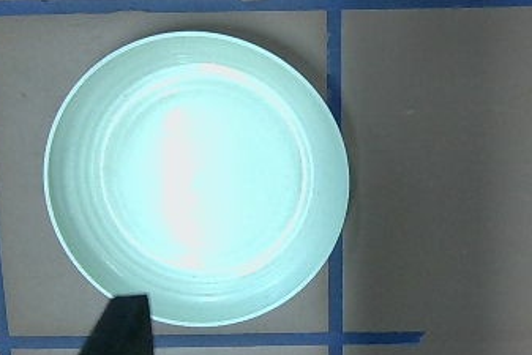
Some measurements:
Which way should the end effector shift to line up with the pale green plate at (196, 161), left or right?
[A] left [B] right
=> A
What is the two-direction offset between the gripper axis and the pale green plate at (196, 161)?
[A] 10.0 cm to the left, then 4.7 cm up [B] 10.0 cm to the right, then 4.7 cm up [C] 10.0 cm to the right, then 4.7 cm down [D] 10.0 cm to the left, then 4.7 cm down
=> D
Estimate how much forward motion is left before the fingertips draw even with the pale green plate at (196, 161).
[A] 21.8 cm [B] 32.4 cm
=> B
